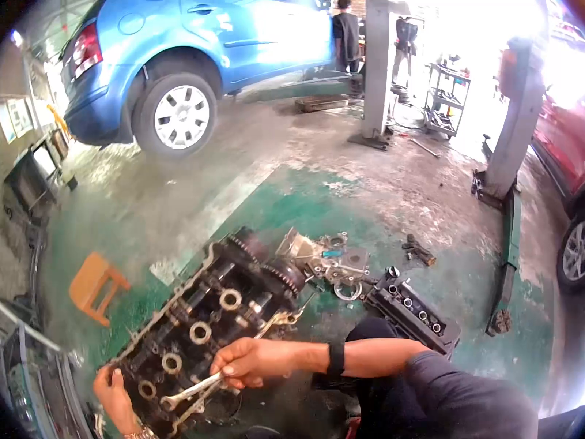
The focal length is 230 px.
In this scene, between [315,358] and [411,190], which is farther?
[411,190]

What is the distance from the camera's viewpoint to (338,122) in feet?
6.452

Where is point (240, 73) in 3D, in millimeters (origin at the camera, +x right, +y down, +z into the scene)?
(-356, -983, 1252)

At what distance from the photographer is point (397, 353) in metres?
0.293

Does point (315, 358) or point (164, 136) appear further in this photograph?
point (164, 136)

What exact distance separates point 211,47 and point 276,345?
1532mm

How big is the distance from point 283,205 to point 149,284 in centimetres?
86.2

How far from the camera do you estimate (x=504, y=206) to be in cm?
112.5

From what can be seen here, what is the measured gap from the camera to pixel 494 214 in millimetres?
1128

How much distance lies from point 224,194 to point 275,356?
49.18 inches

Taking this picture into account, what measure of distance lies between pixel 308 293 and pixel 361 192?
2.417ft

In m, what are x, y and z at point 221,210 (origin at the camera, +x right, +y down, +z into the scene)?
(-0.426, -0.052, 1.301)

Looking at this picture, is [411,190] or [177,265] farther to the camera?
[411,190]

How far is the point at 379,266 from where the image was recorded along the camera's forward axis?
99.4cm

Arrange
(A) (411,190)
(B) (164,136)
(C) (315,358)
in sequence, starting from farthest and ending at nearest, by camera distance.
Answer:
(A) (411,190), (B) (164,136), (C) (315,358)

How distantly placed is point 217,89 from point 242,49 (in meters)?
0.344

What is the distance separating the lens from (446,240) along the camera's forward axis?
3.419 ft

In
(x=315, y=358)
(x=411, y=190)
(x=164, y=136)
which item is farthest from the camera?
(x=411, y=190)

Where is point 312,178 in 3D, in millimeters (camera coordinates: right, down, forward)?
(130, -269, 1466)

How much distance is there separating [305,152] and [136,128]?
1232 mm

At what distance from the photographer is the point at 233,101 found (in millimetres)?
1511

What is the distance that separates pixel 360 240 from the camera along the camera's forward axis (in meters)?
1.104

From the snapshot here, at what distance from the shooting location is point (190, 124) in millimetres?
1140
